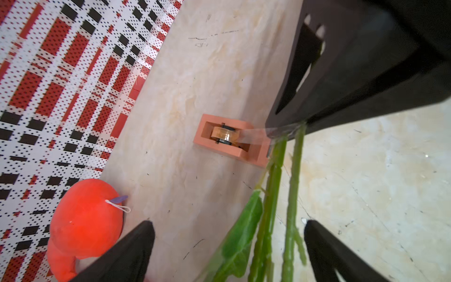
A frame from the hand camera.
From the fingertips, the distance to the small roll at [221, 133] comes to 12cm.
Projected onto the approach axis, the distance from the fingertips to the orange plush at [87, 220] comes to 11cm.
The sideways correction needed to align the end effector with the orange plush at [87, 220] is 23cm to the left.
